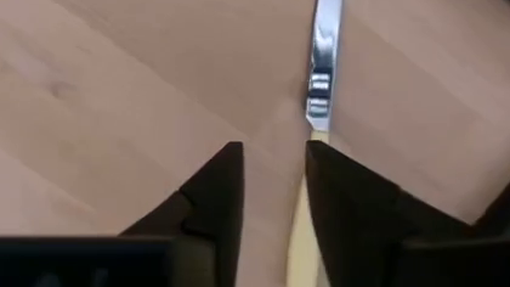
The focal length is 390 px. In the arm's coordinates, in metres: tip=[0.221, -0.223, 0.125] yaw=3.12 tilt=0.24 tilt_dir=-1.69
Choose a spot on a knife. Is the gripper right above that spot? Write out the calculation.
Knife: at (323, 38)
Spot straight below the gripper: (246, 92)
Offset right in the picture ~ 0.046 m
Offset up in the picture ~ 0.033 m
Picture right, in the arm's axes = (cos(yaw), sin(yaw)) = (cos(3.12), sin(3.12)) = (-1.000, 0.022)
Picture up, in the arm's axes = (-sin(yaw), cos(yaw)) = (-0.022, -1.000)
Move = offset right * picture right + offset up * picture up = 0.046 * (-1.000, 0.022) + 0.033 * (-0.022, -1.000) = (-0.047, -0.032) m
Goal = tip + move = (0.221, -0.223) + (-0.047, -0.032) = (0.174, -0.255) m
Length of the move = sqrt((-0.047)**2 + (-0.032)**2) = 0.057 m
Lined up (within 0.02 m)? 0.057 >= 0.02, so no
